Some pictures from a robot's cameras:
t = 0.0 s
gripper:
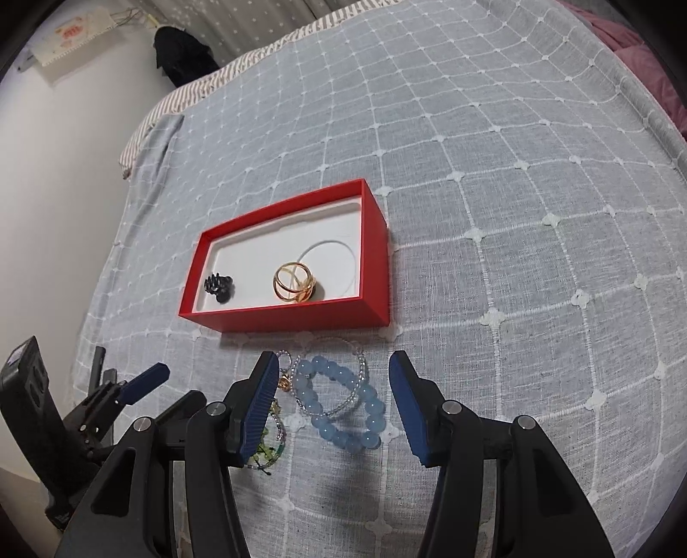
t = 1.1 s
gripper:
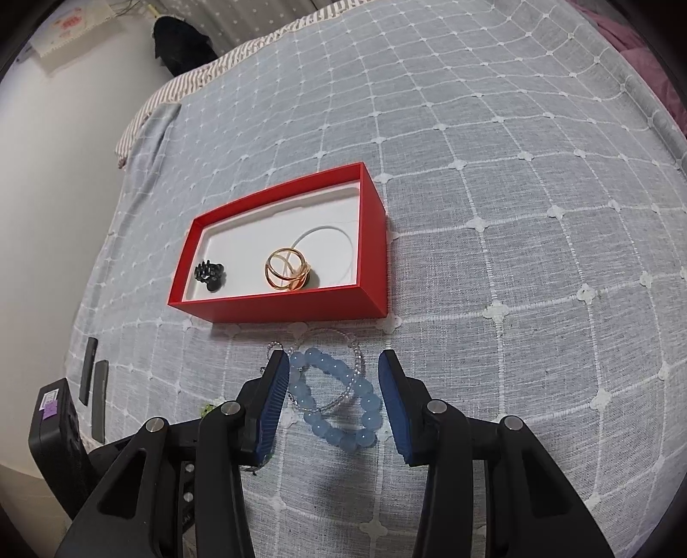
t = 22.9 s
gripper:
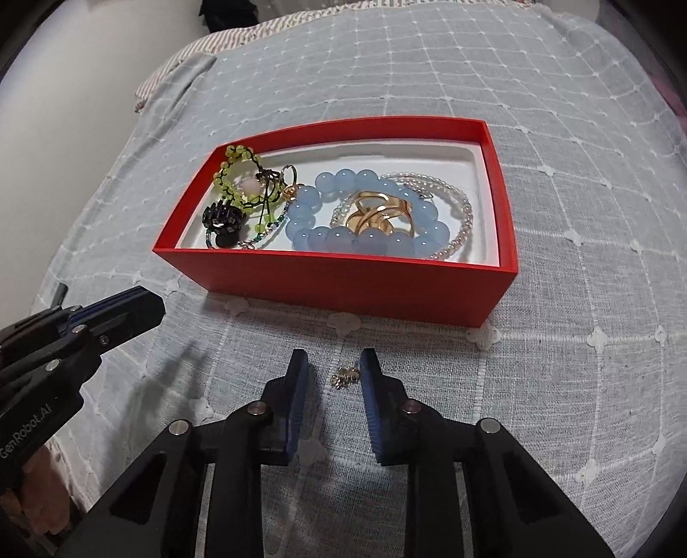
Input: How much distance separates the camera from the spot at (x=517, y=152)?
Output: Approximately 6.4 inches.
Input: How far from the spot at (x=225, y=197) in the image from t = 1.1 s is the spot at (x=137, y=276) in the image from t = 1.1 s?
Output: I'd say 9.6 inches.
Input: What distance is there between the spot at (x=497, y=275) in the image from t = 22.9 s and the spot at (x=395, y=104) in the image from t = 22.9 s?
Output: I get 10.5 inches.
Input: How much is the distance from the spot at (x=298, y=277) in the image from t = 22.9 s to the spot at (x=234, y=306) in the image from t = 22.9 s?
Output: 2.8 inches or so.
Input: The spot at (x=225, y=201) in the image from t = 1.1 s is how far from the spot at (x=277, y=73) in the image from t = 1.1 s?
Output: I get 19.0 inches.
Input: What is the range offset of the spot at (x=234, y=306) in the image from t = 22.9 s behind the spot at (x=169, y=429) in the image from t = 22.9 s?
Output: Looks like 3.9 inches.
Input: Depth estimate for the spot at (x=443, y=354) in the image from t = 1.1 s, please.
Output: About 5.8 inches.
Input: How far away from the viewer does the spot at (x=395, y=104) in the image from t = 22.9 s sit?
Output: The camera is 9.5 inches from the spot at (x=395, y=104) in the image from t = 22.9 s.
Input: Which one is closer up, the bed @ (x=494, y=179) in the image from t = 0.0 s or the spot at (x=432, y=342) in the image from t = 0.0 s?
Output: The spot at (x=432, y=342) in the image from t = 0.0 s is closer.
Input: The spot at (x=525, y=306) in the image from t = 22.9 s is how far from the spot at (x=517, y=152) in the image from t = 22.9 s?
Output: About 5.8 inches.
